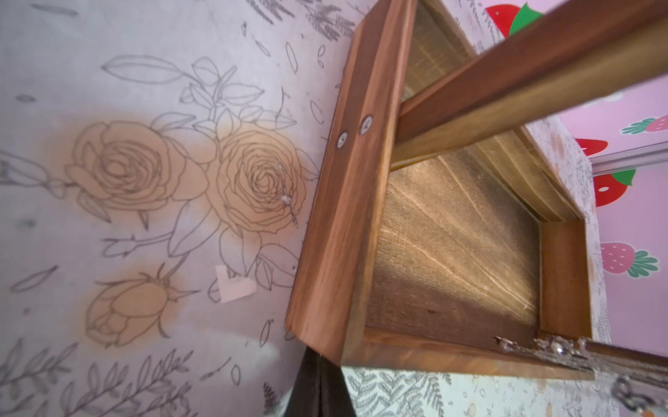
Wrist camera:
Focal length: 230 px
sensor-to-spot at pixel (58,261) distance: 6.2cm
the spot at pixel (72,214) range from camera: 6.4cm
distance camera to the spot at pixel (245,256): 8.7cm
